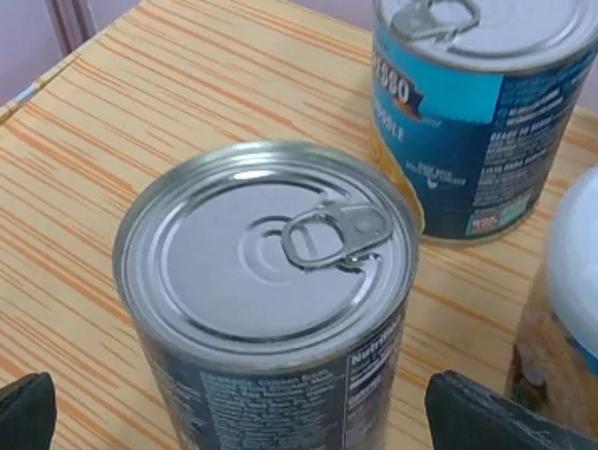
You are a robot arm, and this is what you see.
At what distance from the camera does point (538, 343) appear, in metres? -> 0.159 m
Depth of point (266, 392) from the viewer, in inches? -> 6.5 in
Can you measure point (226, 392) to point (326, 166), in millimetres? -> 75 mm
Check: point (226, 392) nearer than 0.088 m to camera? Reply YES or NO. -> NO
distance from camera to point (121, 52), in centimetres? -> 39.8 cm
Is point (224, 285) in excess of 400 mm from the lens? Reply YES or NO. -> NO
